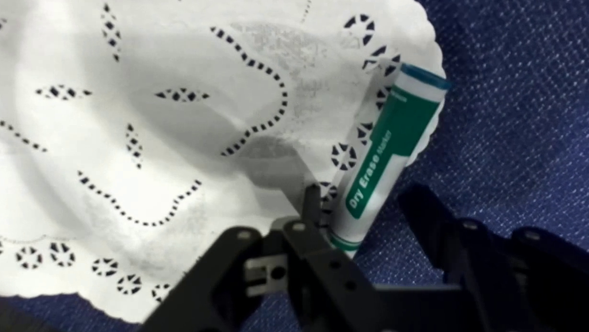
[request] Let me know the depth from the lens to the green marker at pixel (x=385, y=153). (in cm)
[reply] It's about 13.8 centimeters away.
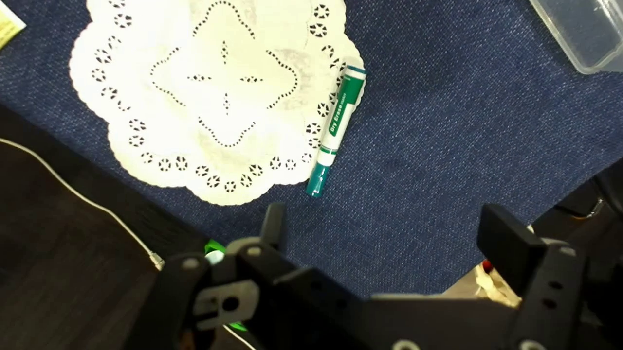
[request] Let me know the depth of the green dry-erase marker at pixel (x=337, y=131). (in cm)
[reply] It's about 33.5 centimeters away.
